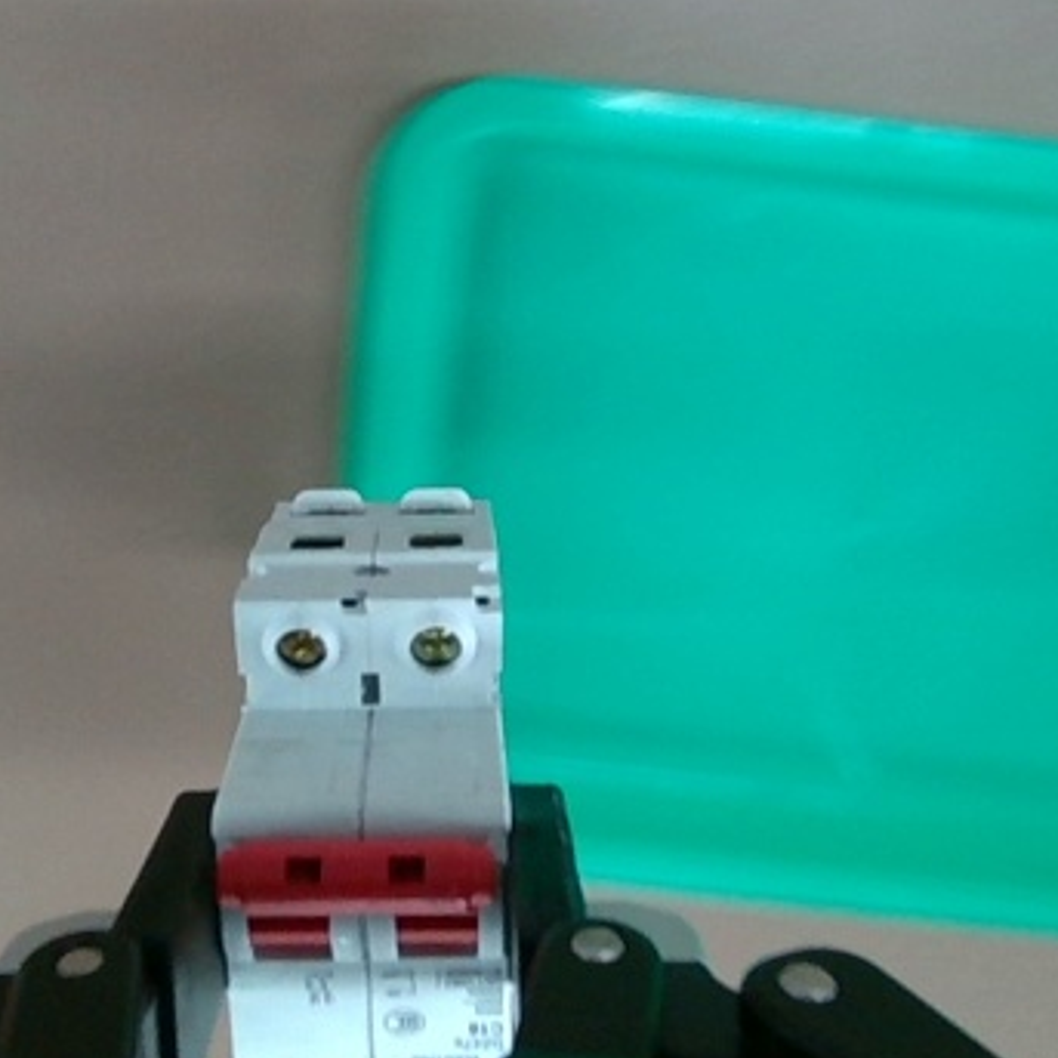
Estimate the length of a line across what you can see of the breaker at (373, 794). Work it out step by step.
True span ≈ 3.6 cm
Opposite edges: (219, 798), (506, 792)
Apparent span = sqrt((506 - 219)^2 + (798 - 792)^2) = 287 px
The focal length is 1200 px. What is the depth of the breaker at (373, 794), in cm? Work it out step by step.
Distance from the camera = focal length * true span / apparent span = 1200 * 3.6 / 287 = 15.1 cm
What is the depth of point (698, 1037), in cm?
10.9
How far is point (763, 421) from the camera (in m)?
0.377
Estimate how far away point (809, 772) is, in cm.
42.4
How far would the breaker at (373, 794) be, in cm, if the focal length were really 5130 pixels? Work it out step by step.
Distance from the camera = focal length * true span / apparent span = 5130 * 3.6 / 287 = 64.3 cm
